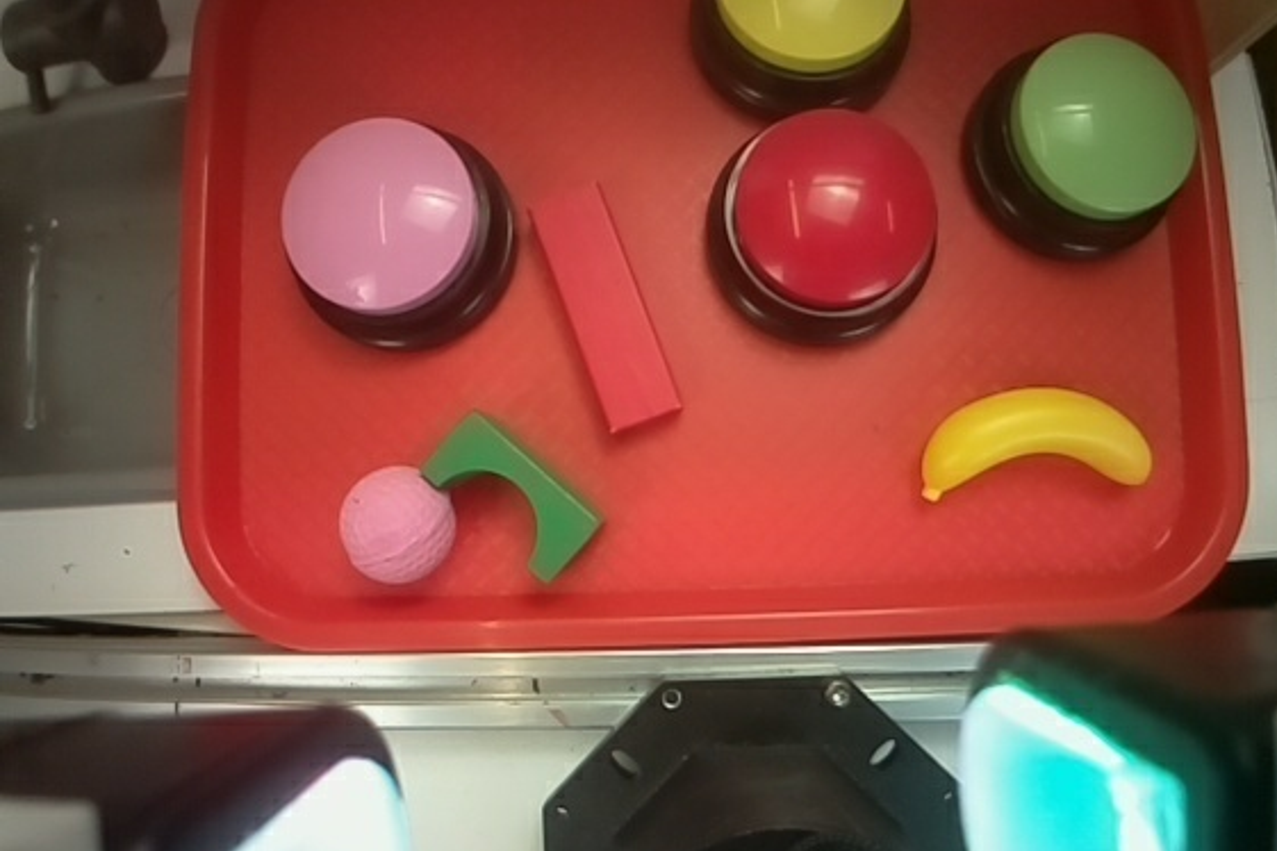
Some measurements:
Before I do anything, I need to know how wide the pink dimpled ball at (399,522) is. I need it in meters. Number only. 0.038
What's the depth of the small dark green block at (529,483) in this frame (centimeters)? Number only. 25.8
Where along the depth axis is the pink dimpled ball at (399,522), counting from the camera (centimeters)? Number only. 25.1
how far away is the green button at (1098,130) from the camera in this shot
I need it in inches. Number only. 10.4
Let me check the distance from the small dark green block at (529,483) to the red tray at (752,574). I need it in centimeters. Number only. 9.0
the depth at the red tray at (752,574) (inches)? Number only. 11.2
